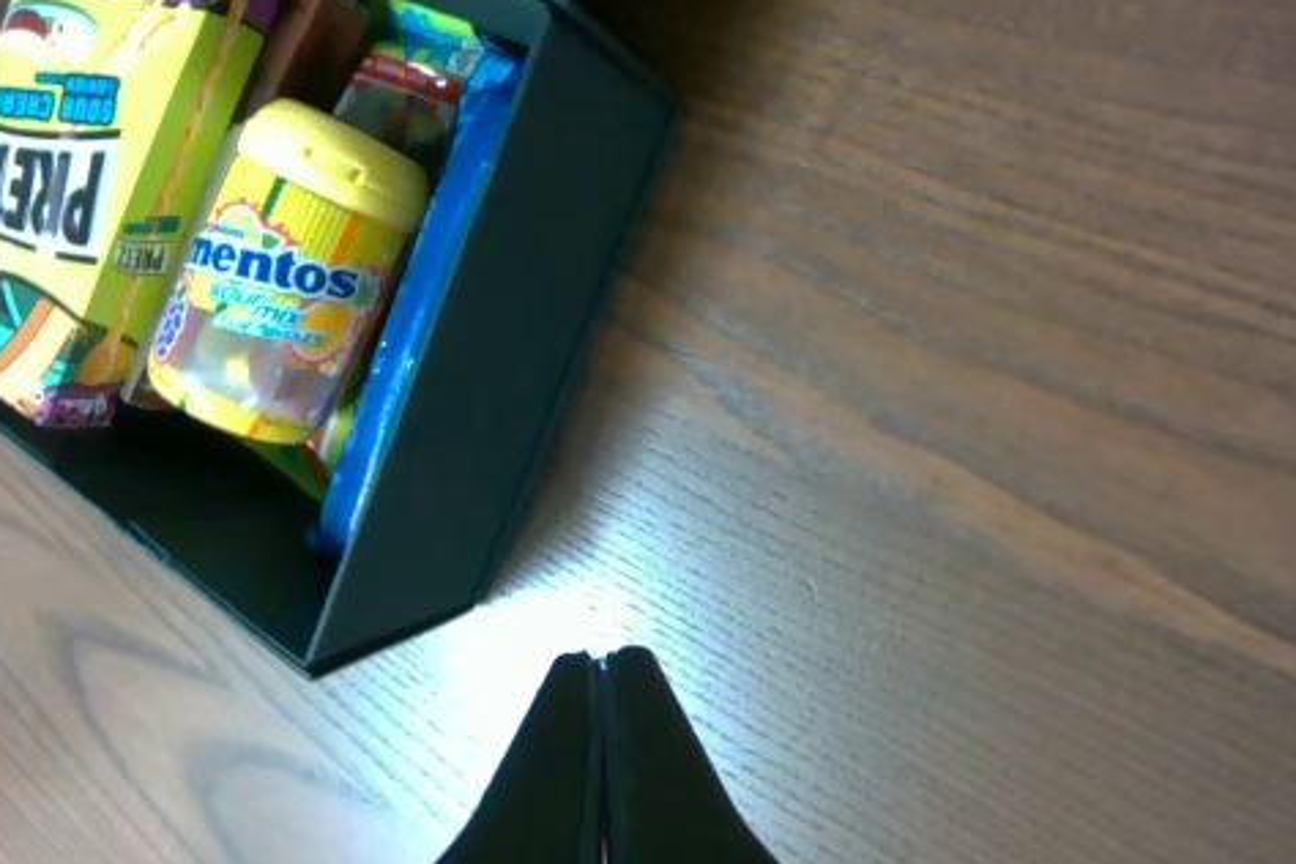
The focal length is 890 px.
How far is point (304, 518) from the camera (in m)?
0.31
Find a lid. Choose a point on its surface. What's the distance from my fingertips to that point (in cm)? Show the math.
Where the fingertips would meet: pixel (588, 718), depth ≈ 9.5 cm
Lid: pixel (299, 140), depth ≈ 24.0 cm
Forward = object depth - fingertip depth = 24.0 - 9.5 = 14.5 cm
Right of the fingertips ≈ -7.9 cm
Down from the fingertips ≈ -10.3 cm
Total distance = √(forward² + right² + down²) = √(14.5² + (-7.9)² + (-10.3)²) = 19.5 cm
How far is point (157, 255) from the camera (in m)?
0.27
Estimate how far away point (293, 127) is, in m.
0.24
